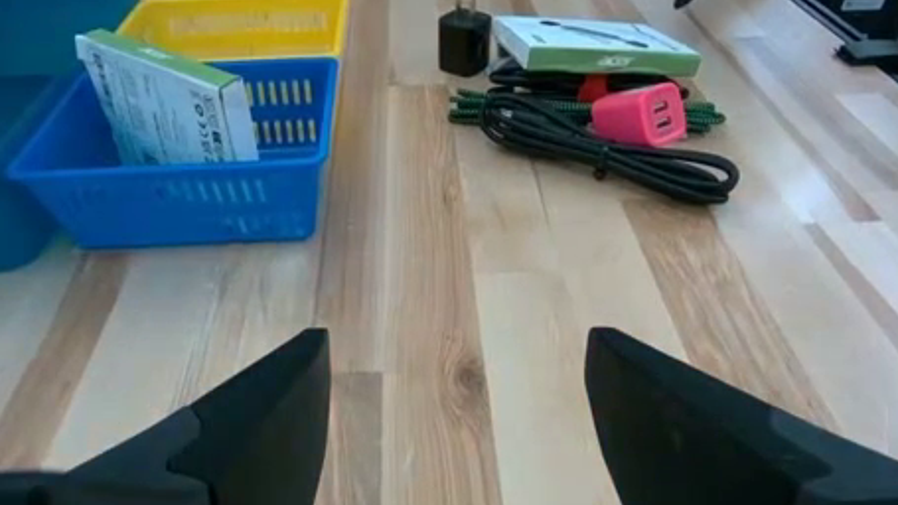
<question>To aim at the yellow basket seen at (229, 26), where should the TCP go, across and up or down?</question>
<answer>Just 14.4 centimeters to the left and 4.8 centimeters up.</answer>
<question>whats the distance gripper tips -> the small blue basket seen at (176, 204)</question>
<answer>Distance is 24.3 centimeters.</answer>
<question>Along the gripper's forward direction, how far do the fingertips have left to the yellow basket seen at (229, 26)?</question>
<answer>Around 40.6 centimeters forward.</answer>
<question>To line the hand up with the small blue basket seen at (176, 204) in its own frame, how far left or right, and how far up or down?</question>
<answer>The sideways and vertical offset from the gripper's axis to the small blue basket seen at (176, 204) is 12.5 centimeters to the left and 3.2 centimeters down.</answer>
